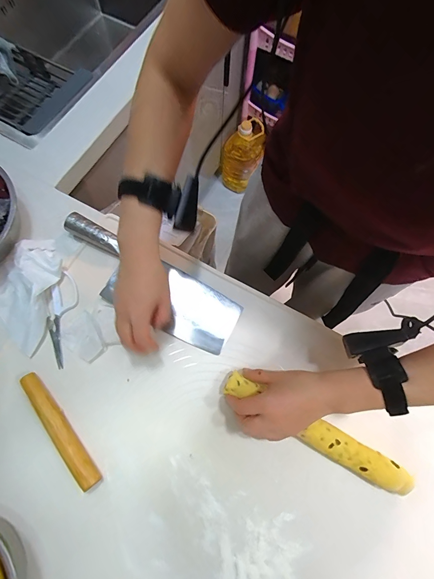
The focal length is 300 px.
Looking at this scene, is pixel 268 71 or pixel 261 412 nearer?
pixel 261 412

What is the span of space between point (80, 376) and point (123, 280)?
181 millimetres

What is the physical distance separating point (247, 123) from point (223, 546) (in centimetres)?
134.1

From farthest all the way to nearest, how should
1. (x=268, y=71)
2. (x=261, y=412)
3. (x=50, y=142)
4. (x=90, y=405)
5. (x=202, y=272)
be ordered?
(x=268, y=71) → (x=50, y=142) → (x=202, y=272) → (x=90, y=405) → (x=261, y=412)

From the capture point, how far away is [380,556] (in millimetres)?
386

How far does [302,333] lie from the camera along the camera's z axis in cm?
47.3

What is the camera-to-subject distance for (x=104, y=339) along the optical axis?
458 millimetres

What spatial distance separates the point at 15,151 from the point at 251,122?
3.278 feet

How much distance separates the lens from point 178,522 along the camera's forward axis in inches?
15.77

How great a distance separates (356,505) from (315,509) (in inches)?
2.20

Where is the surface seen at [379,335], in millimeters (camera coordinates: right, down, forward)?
(206, 59, 383)

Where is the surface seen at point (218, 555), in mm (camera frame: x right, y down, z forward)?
(1, 344, 390)

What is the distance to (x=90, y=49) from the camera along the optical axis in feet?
3.415

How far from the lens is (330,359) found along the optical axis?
46.1 centimetres

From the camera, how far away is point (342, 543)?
0.390m

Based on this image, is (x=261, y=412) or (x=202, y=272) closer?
(x=261, y=412)

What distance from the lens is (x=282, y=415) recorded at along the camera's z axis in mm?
373

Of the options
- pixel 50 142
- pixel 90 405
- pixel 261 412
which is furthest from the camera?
pixel 50 142

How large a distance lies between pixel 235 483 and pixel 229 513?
3.7 centimetres

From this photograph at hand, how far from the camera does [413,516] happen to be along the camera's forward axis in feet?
1.308

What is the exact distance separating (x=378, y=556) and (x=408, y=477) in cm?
10.5

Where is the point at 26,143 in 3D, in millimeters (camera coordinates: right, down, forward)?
(-367, -281, 579)

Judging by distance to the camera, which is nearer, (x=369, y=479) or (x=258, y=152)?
(x=369, y=479)
